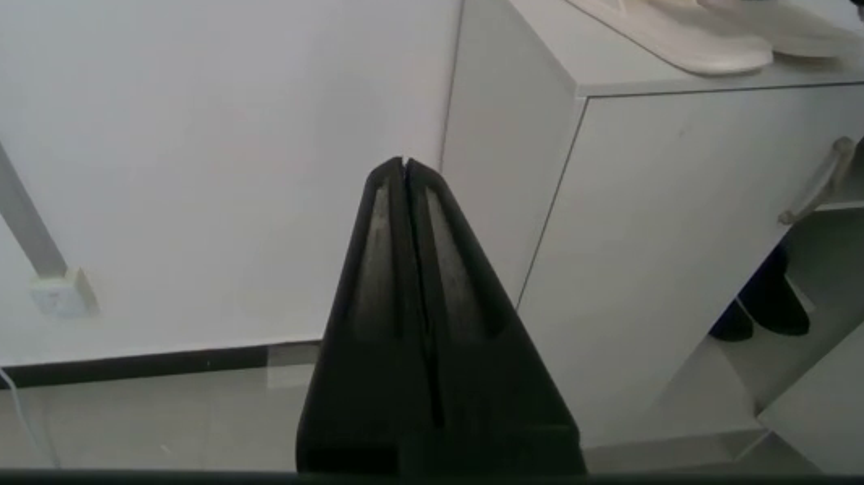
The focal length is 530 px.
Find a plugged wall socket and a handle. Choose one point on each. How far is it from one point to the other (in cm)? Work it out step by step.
Plugged wall socket: at (62, 296), depth ~ 81.0 cm
Handle: at (843, 146), depth ~ 42.5 cm
Offset in the image plane ~ 87.7 cm
Depth offset = 81.0 - 42.5 = 38.5 cm
Total distance = sqrt(offset in the image plane**2 + depth offset**2) = sqrt(87.7**2 + 38.5**2) = 95.8 cm
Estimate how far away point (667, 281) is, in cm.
53.2
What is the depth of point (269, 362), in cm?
102.0
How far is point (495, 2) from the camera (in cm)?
50.8
